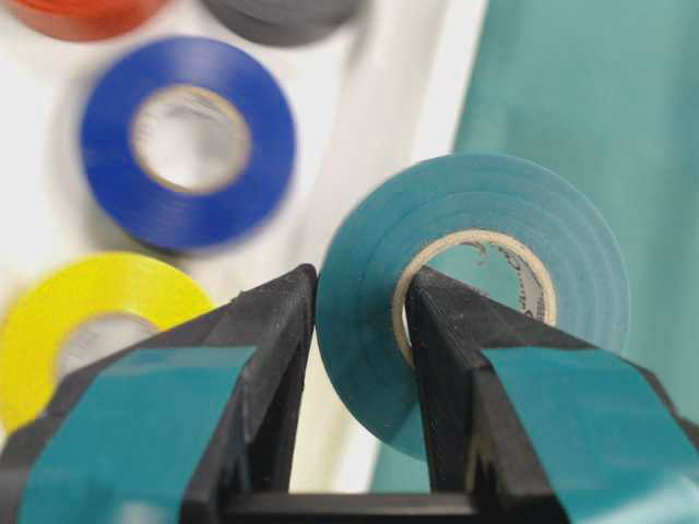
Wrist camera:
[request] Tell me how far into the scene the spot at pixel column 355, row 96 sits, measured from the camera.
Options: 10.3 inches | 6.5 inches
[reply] 10.3 inches
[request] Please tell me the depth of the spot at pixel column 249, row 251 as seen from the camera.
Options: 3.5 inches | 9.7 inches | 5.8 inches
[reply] 9.7 inches
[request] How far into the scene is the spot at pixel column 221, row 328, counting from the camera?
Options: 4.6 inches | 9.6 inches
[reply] 4.6 inches
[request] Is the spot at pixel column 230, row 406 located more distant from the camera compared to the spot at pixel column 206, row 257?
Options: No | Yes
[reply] No
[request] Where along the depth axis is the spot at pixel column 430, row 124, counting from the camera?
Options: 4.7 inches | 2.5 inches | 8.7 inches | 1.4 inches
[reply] 8.7 inches
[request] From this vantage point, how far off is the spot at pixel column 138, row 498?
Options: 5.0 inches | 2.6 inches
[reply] 2.6 inches
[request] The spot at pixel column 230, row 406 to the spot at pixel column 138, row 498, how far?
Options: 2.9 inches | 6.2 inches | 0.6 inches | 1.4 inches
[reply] 0.6 inches
